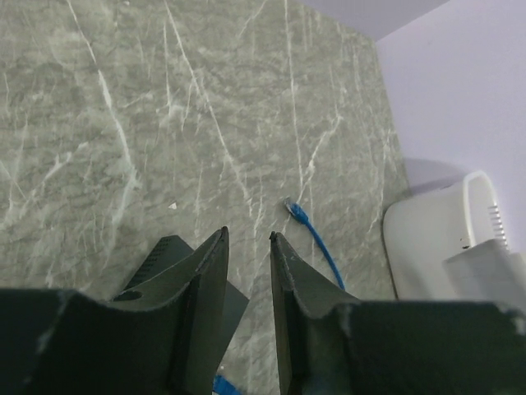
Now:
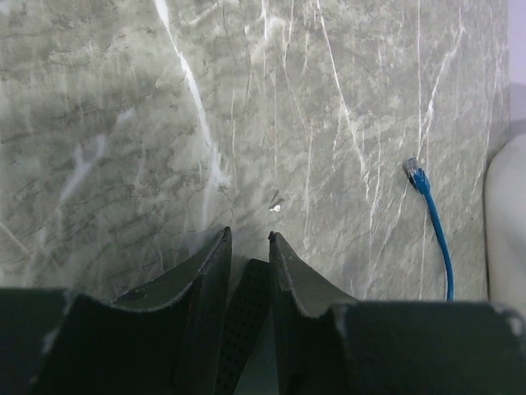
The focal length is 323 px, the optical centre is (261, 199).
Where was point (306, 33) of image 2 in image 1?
[198, 114]
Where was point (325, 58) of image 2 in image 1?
[212, 128]
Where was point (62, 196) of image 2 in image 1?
[46, 176]
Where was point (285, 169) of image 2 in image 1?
[181, 186]
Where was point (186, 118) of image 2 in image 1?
[117, 150]
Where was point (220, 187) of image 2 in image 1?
[135, 188]
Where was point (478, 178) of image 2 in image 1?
[374, 223]
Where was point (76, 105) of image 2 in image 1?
[59, 137]
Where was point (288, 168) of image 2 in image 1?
[183, 185]
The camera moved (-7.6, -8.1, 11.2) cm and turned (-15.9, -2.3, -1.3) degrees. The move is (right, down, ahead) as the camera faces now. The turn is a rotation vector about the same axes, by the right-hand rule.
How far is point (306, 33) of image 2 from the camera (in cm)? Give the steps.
Same point in image 1: (198, 114)
Lens distortion: small
Without the rotation = (198, 114) rotated by (15.9, 2.3, 1.3) degrees = (208, 7)
Disparity in x = 208 - 306 = -98 px
Pixels from centre = 208 - 261 = -53 px
Depth = (focal length * move right - pixels from centre * move ahead) / disparity = (323 * (-7.6) - (-53) * 11.2) / (-98) = (-2454.8 - (-593.6)) / (-98) = -1861.2 / (-98) = 19.0 cm
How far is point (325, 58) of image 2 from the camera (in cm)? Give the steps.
Same point in image 1: (212, 128)
Lens distortion: small
Without the rotation = (212, 128) rotated by (15.9, 2.3, 1.3) degrees = (224, 25)
Disparity in x = 224 - 325 = -101 px
Pixels from centre = 224 - 261 = -37 px
Depth = (focal length * move right - pixels from centre * move ahead) / disparity = (323 * (-7.6) - (-37) * 11.2) / (-101) = (-2454.8 - (-414.4)) / (-101) = -2040.4 / (-101) = 20.2 cm
